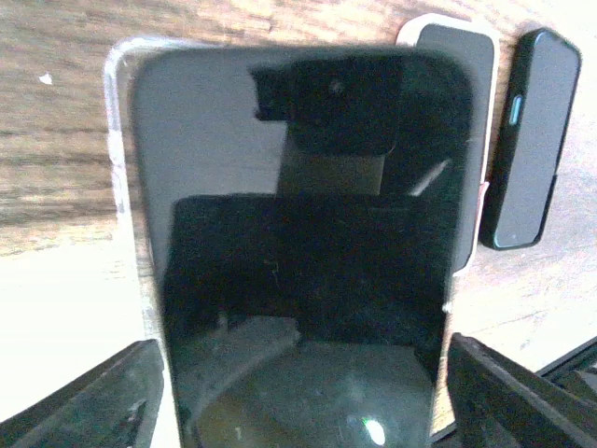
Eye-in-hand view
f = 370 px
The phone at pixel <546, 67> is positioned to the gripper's right.
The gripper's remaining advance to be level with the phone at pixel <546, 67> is 199 millimetres.
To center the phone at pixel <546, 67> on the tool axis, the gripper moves 166 millimetres to the right and 67 millimetres up.
